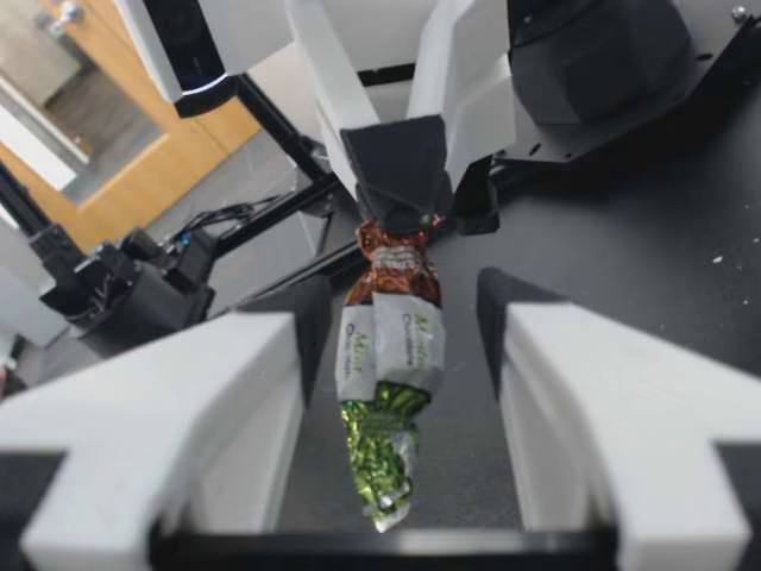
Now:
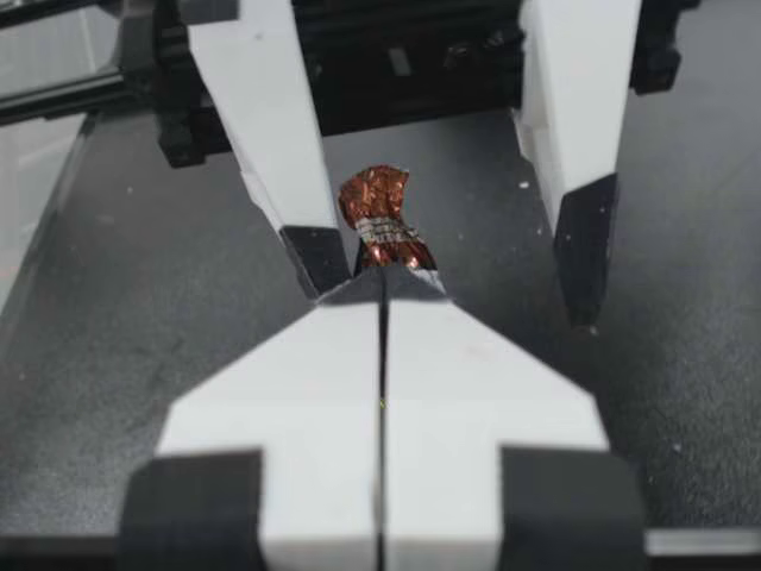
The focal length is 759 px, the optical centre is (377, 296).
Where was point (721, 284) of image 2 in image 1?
out of view
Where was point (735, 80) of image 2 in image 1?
out of view
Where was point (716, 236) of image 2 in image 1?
out of view
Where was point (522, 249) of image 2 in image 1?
[729, 324]
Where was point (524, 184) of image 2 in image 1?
[717, 259]
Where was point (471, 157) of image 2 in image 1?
[655, 248]
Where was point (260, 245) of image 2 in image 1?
[464, 382]
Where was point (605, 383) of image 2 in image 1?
out of view
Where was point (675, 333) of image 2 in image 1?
out of view
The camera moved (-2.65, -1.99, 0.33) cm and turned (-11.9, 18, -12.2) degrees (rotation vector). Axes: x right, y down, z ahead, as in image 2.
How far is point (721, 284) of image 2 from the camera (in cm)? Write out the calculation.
Same point in image 1: out of view, so can't triangulate
Estimated depth ≈ 37.4 cm
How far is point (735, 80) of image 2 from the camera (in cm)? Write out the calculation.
Same point in image 1: out of view, so can't triangulate
Estimated depth ≈ 47.5 cm
